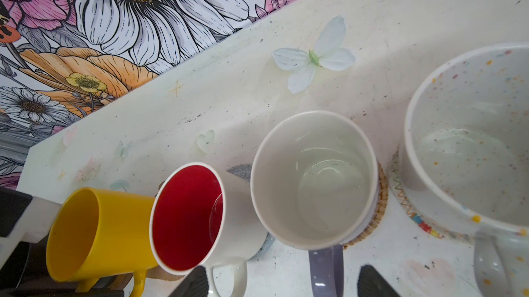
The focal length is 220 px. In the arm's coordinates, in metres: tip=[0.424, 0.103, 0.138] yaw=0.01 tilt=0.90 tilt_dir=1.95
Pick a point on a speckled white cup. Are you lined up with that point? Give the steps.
Speckled white cup: pixel (501, 163)
Spot straight below the gripper: (316, 263)
Error right in the picture ≈ 0.130 m
Error up in the picture ≈ 0.067 m
Picture right, in the arm's axes = (cos(yaw), sin(yaw)) = (cos(0.01), sin(0.01)) = (1.000, 0.010)
Picture up, in the arm's axes = (-sin(yaw), cos(yaw)) = (-0.010, 1.000)
Move = error right · picture right + error up · picture up = 0.130 · (1.000, 0.010) + 0.067 · (-0.010, 1.000) = (0.129, 0.068) m
Goal = tip + move = (0.424, 0.103) + (0.129, 0.068) = (0.553, 0.171) m
Distance to move = √(0.129² + 0.068²) = 0.146 m
Lined up (within 0.02 m)? 0.146 ≥ 0.02, so no
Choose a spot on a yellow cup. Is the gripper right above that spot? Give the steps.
Yellow cup: pixel (97, 242)
Spot straight below the gripper: (316, 263)
Error right in the picture ≈ -0.191 m
Error up in the picture ≈ 0.008 m
Picture right, in the arm's axes = (cos(yaw), sin(yaw)) = (cos(0.01), sin(0.01)) = (1.000, 0.010)
Picture up, in the arm's axes = (-sin(yaw), cos(yaw)) = (-0.010, 1.000)
Move = error right · picture right + error up · picture up = -0.191 · (1.000, 0.010) + 0.008 · (-0.010, 1.000) = (-0.191, 0.006) m
Goal = tip + move = (0.424, 0.103) + (-0.191, 0.006) = (0.233, 0.109) m
Distance to move = √((-0.191)² + 0.006²) = 0.191 m
Lined up (within 0.02 m)? 0.191 ≥ 0.02, so no
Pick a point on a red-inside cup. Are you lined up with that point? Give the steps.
Red-inside cup: pixel (186, 220)
Spot straight below the gripper: (316, 263)
Error right in the picture ≈ -0.146 m
Error up in the picture ≈ 0.027 m
Picture right, in the arm's axes = (cos(yaw), sin(yaw)) = (cos(0.01), sin(0.01)) = (1.000, 0.010)
Picture up, in the arm's axes = (-sin(yaw), cos(yaw)) = (-0.010, 1.000)
Move = error right · picture right + error up · picture up = -0.146 · (1.000, 0.010) + 0.027 · (-0.010, 1.000) = (-0.146, 0.026) m
Goal = tip + move = (0.424, 0.103) + (-0.146, 0.026) = (0.278, 0.129) m
Distance to move = √((-0.146)² + 0.026²) = 0.148 m
Lined up (within 0.02 m)? 0.148 ≥ 0.02, so no
